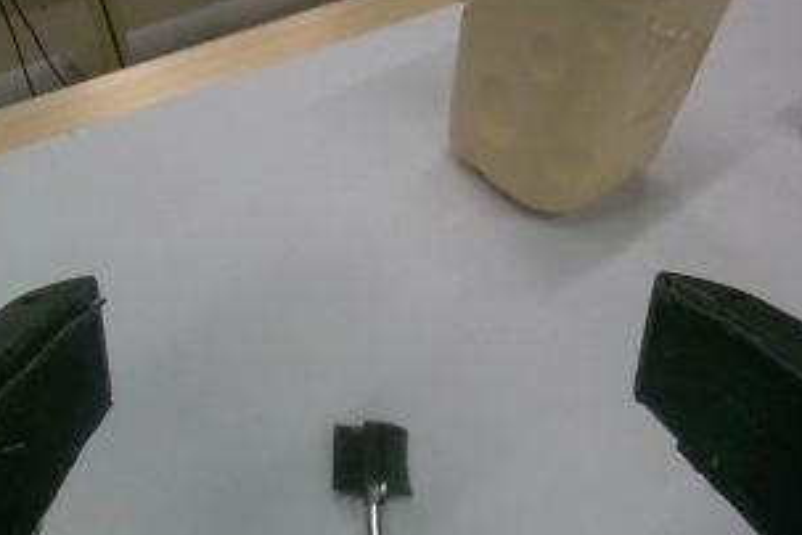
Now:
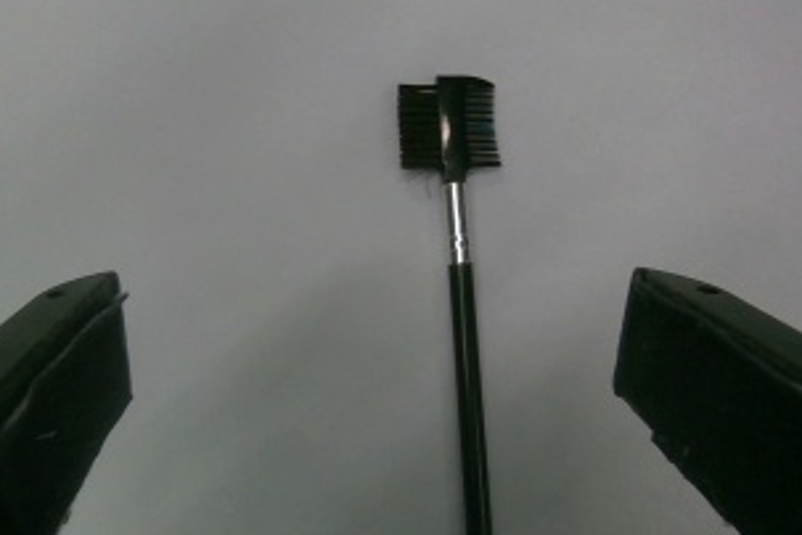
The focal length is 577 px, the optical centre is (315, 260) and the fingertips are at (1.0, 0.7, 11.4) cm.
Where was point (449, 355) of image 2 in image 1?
out of view
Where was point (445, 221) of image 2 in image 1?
out of view
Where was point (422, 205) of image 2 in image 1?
[347, 524]
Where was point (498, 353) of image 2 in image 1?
out of view
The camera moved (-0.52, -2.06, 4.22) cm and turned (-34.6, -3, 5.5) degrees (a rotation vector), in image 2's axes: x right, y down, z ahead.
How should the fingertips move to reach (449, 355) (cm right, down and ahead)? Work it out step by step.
Match in image 1: out of view, so can't triangulate
Depth by eye ≈ 14.1 cm
Right of the camera = (x - centre x) * depth / focal length = (449 - 315) * 14.1 / 577 = 3.3 cm
Down from the camera = (y - centre y) * depth / focal length = (355 - 260) * 14.1 / 577 = 2.3 cm
From the fingertips = (right, down, depth) - fingertips = (3.3, 2.3, 14.1) - (1.0, 0.7, 11.4) = (2.3, 1.6, 2.7) cm
Would the fingertips close on that exact spot? no
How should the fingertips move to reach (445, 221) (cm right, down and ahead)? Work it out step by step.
Match in image 1: out of view, so can't triangulate
Depth by eye ≈ 14.7 cm
Right of the camera = (x - centre x) * depth / focal length = (445 - 315) * 14.7 / 577 = 3.3 cm
Down from the camera = (y - centre y) * depth / focal length = (221 - 260) * 14.7 / 577 = -1.0 cm
From the fingertips = (right, down, depth) - fingertips = (3.3, -1.0, 14.7) - (1.0, 0.7, 11.4) = (2.3, -1.7, 3.3) cm
Would the fingertips close on that exact spot? no
